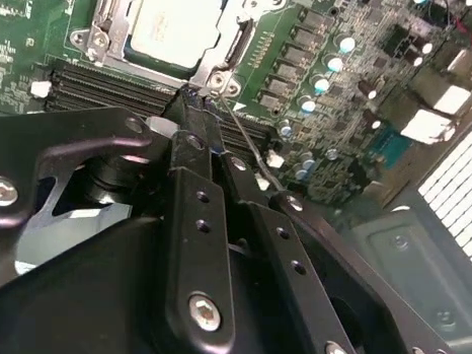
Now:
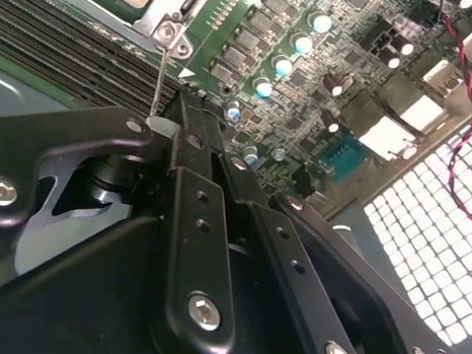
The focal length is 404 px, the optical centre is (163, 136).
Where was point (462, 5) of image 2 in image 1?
[468, 3]
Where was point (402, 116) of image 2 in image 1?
[434, 105]
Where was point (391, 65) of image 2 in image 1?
[416, 64]
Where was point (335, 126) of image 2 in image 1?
[377, 122]
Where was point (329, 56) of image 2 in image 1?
[359, 66]
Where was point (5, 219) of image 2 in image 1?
on the gripper
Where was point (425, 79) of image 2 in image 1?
[450, 68]
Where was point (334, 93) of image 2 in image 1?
[370, 97]
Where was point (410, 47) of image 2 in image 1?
[429, 46]
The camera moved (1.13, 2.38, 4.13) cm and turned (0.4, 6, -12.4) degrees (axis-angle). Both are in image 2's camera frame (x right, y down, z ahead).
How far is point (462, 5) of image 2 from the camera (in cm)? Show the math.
In image 1: (468, 3)
Lens distortion: too large to triangulate
Estimated depth ~ 17.3 cm
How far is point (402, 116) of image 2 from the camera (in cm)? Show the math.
In image 1: (434, 105)
Lens distortion: small
With the camera's turn undone = (434, 105) rotated by (-0.4, -6, 12.4) degrees = (377, 161)
Parallax in y = 161 - 116 = 45 px
Pixels from centre = 161 - 136 = 25 px
Depth = (focal length * move down - pixels from centre * move ahead) / parallax = (404 * 2.38 - 25 * 4.13) / 45 = (961.52 - 103.25) / 45 = 858.27 / 45 = 19.1 cm
